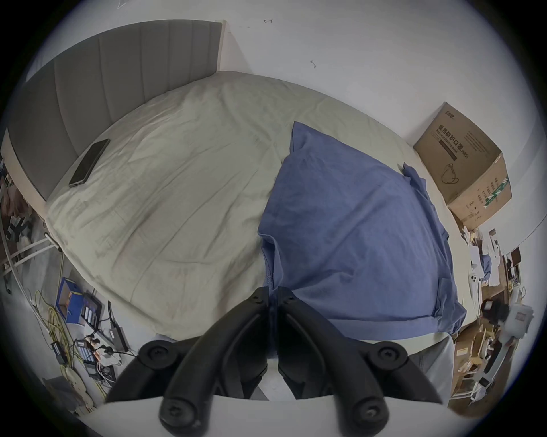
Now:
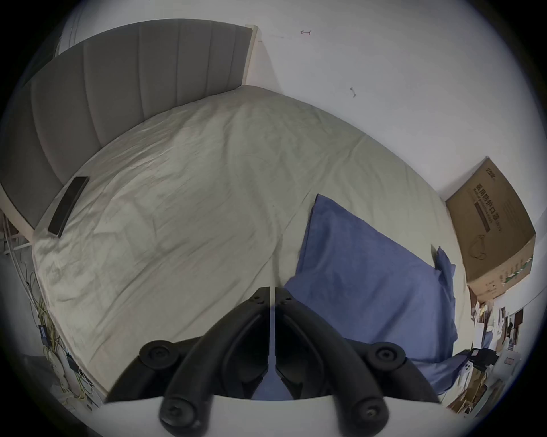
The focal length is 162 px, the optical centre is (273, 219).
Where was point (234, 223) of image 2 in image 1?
[244, 136]
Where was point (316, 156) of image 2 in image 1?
[289, 107]
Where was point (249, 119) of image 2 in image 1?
[234, 90]
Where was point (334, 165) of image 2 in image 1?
[304, 111]
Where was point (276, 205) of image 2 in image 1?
[268, 128]
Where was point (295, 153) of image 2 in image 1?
[274, 105]
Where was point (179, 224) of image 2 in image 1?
[205, 140]
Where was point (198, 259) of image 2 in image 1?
[225, 152]
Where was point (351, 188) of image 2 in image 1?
[318, 123]
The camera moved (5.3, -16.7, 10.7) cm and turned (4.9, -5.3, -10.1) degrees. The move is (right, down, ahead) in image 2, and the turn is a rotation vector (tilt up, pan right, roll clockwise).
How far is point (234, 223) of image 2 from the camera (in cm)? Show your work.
In image 1: (244, 136)
Lens distortion: too large to triangulate
Depth ≈ 23.4 cm
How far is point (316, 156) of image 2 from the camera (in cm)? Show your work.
In image 1: (289, 107)
Lens distortion: too large to triangulate
Depth ≈ 39.0 cm
